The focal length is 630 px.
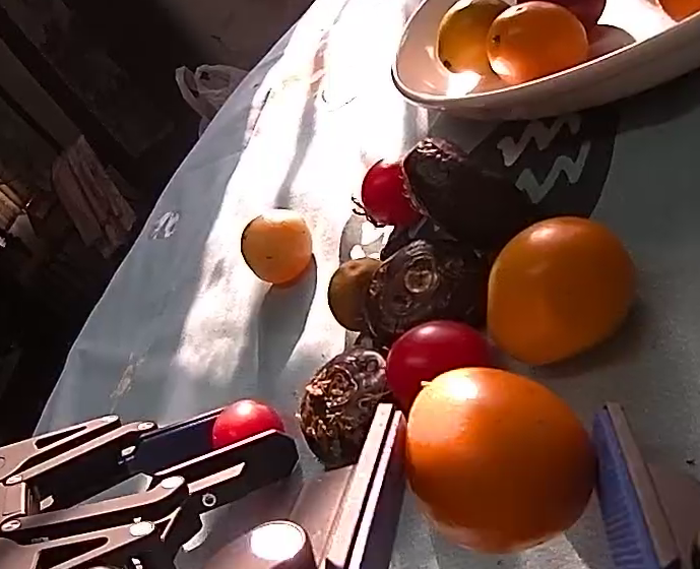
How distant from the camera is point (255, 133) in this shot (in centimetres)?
53.4

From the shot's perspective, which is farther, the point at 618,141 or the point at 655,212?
the point at 618,141

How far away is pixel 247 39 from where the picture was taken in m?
1.653

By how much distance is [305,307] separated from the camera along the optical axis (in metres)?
0.297

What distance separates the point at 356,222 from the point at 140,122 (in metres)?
1.737

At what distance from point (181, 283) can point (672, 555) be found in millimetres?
417

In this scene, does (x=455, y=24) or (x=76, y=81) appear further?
(x=76, y=81)

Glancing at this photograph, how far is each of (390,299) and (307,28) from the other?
56.1 centimetres

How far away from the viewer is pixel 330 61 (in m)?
0.517

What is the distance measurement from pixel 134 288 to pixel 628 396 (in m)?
0.465

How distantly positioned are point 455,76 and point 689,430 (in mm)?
226

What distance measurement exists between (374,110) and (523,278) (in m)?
0.266

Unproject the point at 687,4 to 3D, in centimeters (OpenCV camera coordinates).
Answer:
(11.4, -10.1, 18.1)

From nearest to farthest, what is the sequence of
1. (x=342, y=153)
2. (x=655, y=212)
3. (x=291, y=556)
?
(x=291, y=556)
(x=655, y=212)
(x=342, y=153)

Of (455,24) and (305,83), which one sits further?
(305,83)

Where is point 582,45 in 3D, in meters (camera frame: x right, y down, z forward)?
(0.087, -0.094, 0.219)

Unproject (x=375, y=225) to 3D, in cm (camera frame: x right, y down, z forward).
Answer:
(1.1, -2.7, 28.1)

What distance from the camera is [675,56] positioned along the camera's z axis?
0.168m

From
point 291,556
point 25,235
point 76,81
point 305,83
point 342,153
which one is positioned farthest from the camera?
point 25,235

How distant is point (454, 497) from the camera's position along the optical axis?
0.106m

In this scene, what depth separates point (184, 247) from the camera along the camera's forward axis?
49.4 cm

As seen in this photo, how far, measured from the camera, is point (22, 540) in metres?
0.174

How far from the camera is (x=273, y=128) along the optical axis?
1.671 ft
